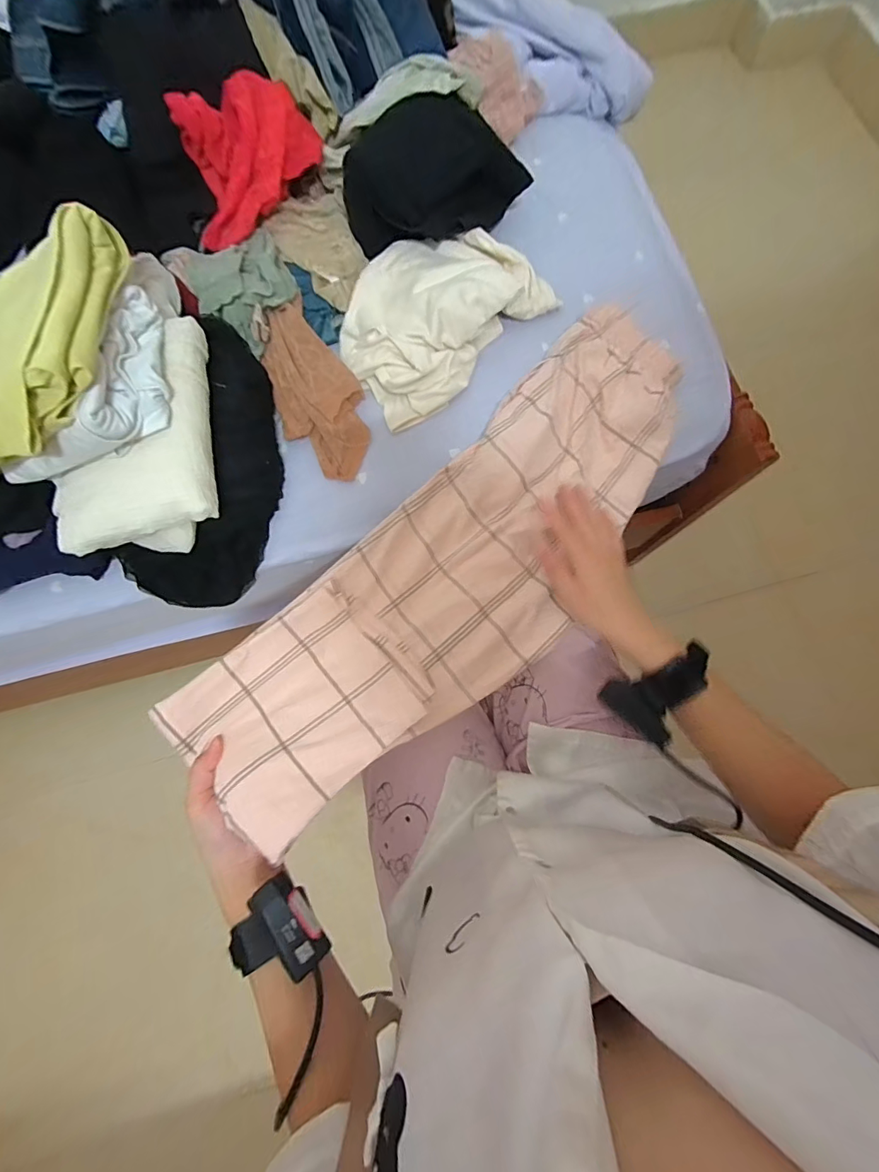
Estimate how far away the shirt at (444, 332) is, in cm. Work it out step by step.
Edges: (365, 389), (521, 252)
True size: about 25.1 cm
Size in the image = sqrt((521 - 365)^2 + (389 - 252)^2) = 208 px
Focal length: about 450 px
Depth = focal length * true size / size in the image = 450 * 25.1 / 208 = 54.3 cm
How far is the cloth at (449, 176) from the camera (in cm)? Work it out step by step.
Edges: (347, 220), (532, 176)
True size: about 22.2 cm
Size in the image = sqrt((532 - 347)^2 + (220 - 176)^2) = 190 px
Depth = focal length * true size / size in the image = 450 * 22.2 / 190 = 52.6 cm
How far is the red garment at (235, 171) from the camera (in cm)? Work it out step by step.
Edges: (177, 92), (218, 252)
True size: about 18.5 cm
Size in the image = sqrt((218 - 177)^2 + (252 - 92)^2) = 165 px
Depth = focal length * true size / size in the image = 450 * 18.5 / 165 = 50.5 cm
